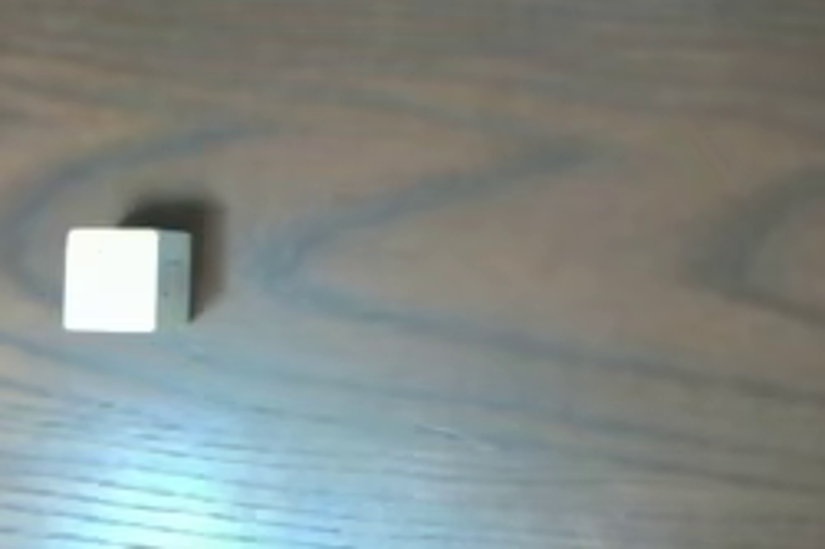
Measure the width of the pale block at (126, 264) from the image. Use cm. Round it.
4 centimeters
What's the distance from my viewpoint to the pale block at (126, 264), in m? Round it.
0.32 meters
